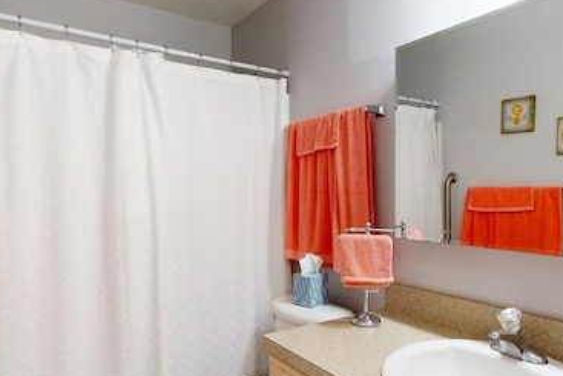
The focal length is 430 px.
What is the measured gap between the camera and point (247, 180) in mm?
2110

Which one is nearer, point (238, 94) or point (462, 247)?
point (462, 247)

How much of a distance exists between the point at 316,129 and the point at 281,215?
19.4 inches

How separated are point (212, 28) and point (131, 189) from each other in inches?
56.7

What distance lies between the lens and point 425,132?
1494 mm

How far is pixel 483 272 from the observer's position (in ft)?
4.32

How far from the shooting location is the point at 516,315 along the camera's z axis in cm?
108

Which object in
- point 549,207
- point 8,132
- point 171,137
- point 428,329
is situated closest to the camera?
point 549,207

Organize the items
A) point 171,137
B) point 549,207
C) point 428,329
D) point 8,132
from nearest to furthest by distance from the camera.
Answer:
1. point 549,207
2. point 428,329
3. point 8,132
4. point 171,137

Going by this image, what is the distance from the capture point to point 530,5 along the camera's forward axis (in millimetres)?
1177

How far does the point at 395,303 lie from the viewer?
1585 millimetres

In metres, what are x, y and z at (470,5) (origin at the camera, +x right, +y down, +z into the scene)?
(0.61, -0.58, 1.36)

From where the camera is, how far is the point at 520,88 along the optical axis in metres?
1.20

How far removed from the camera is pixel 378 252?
1.46 m

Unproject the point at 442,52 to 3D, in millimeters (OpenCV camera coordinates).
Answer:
(535, -445, 1410)

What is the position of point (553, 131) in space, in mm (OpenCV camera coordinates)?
(730, -152, 1124)

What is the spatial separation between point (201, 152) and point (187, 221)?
1.05 feet

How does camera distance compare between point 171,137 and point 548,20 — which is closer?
point 548,20

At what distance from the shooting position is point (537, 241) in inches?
45.3

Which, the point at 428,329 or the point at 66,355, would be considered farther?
the point at 66,355

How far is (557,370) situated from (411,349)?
1.13 feet

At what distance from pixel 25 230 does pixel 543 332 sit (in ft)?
5.73

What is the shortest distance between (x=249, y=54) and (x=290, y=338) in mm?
1856
